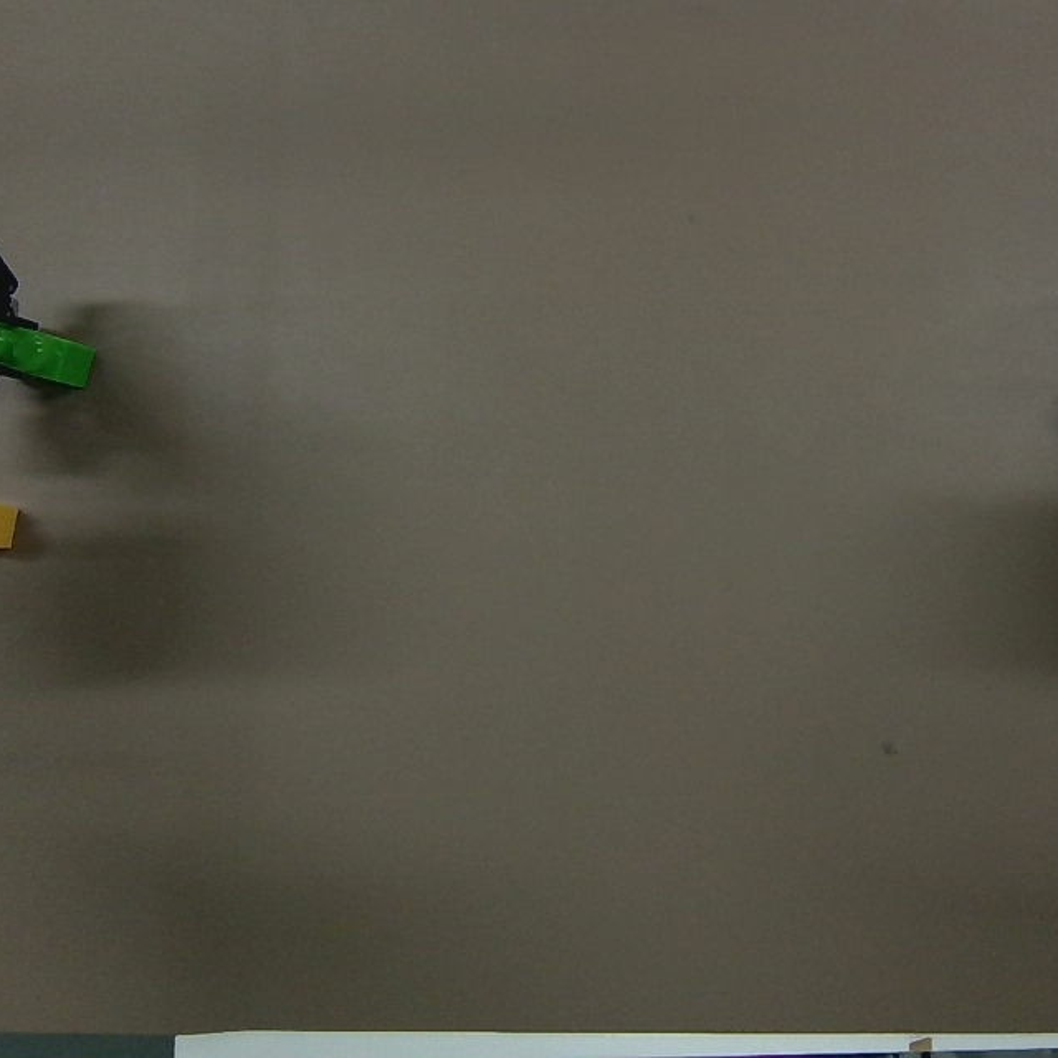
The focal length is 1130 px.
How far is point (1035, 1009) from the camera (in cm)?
81.4
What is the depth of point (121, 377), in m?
0.86
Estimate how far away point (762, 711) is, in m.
0.84
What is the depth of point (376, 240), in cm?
87.9
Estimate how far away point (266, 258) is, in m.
0.88
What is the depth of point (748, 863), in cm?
82.4
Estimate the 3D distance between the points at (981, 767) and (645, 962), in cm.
28.2
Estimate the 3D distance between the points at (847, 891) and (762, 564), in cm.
24.4
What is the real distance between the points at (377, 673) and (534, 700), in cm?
11.9
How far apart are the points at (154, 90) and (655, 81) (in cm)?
39.2
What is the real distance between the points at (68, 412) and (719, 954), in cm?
62.9
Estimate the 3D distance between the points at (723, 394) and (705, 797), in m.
0.30
